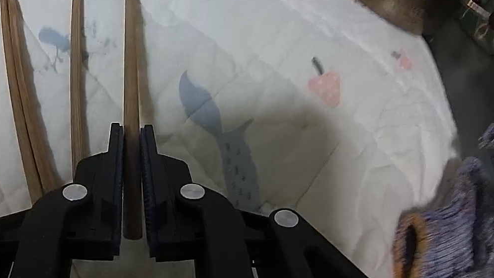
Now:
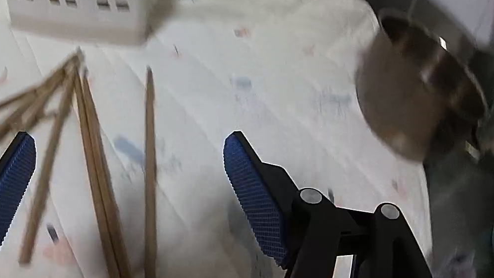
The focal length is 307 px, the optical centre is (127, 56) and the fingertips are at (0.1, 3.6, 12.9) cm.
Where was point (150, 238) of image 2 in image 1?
[77, 131]
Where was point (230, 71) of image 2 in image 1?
out of view
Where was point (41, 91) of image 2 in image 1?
out of view
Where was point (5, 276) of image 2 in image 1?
out of view
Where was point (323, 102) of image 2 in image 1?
out of view
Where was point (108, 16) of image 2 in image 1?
out of view
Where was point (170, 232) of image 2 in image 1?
[103, 121]
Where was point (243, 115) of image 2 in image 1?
out of view
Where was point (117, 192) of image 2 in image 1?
[39, 86]
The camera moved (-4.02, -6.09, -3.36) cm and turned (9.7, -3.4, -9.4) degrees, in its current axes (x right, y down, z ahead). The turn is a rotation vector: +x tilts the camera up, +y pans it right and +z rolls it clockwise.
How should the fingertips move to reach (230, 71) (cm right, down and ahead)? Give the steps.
In image 1: out of view, so can't triangulate
Depth by eye ≈ 33.0 cm
Right of the camera ≈ 11.5 cm
Down from the camera ≈ 1.7 cm
Offset = (right, down, depth) - fingertips = (11.5, 1.7, 33.0) - (0.1, 3.6, 12.9) = (11.4, -1.9, 20.1) cm
Between the fingers? no
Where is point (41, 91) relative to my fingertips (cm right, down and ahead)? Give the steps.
In image 1: out of view, so can't triangulate
Depth by eye ≈ 30.0 cm
Right of the camera ≈ -8.7 cm
Down from the camera ≈ 3.5 cm
Offset = (right, down, depth) - fingertips = (-8.7, 3.5, 30.0) - (0.1, 3.6, 12.9) = (-8.8, -0.1, 17.1) cm
Between the fingers? no
